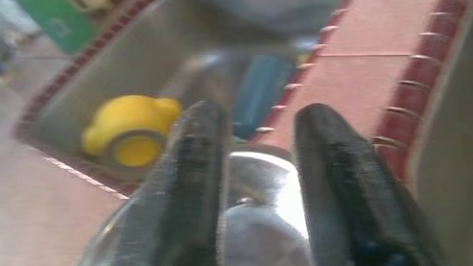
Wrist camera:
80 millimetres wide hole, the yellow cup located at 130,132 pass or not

no

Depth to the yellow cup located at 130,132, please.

Depth: 0.492 metres.

